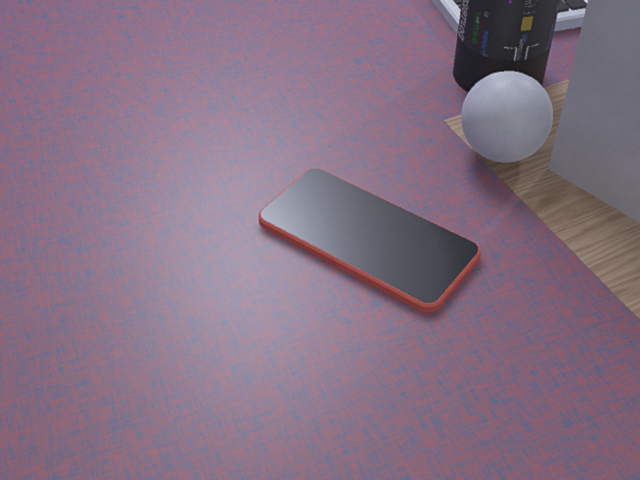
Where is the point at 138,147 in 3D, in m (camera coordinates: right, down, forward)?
(-0.139, -0.071, 0.710)

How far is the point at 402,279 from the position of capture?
0.603 m

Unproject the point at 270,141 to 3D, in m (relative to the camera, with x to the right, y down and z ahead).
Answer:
(-0.038, -0.076, 0.716)

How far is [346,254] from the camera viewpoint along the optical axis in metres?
0.619

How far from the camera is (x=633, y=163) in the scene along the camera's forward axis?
0.631m

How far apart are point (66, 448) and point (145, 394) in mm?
54

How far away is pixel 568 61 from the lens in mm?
795

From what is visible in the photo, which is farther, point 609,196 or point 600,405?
point 609,196

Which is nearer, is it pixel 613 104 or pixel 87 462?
pixel 87 462

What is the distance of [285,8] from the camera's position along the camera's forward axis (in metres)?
0.854

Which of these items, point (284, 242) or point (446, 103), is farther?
point (446, 103)

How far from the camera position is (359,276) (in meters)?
0.611

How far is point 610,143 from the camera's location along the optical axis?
0.638 metres

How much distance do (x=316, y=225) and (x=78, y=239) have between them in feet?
0.540

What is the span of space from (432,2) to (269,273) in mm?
372

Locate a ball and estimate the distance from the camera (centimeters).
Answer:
(507, 116), 65.2 centimeters

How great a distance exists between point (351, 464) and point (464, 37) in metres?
0.375

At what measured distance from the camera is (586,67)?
0.621 m
